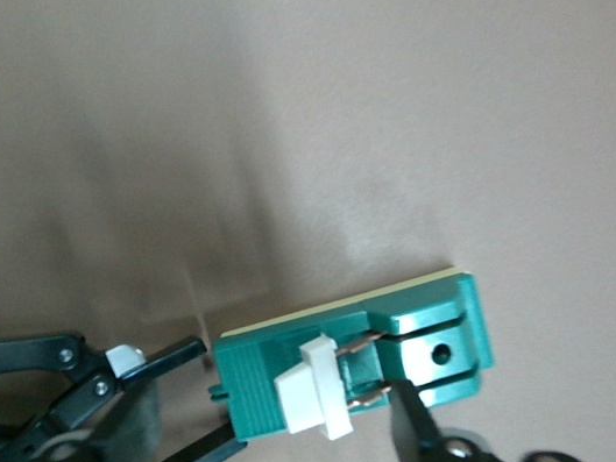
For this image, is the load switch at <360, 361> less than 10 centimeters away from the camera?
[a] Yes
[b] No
[b] No

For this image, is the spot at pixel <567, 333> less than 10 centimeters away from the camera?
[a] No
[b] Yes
[a] No

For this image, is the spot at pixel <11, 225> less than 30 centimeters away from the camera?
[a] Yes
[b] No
[a] Yes

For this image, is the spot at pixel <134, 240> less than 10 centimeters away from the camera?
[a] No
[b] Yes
[a] No

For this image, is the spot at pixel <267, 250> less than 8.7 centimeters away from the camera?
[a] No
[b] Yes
[a] No

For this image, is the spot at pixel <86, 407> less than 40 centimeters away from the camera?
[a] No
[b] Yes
[b] Yes

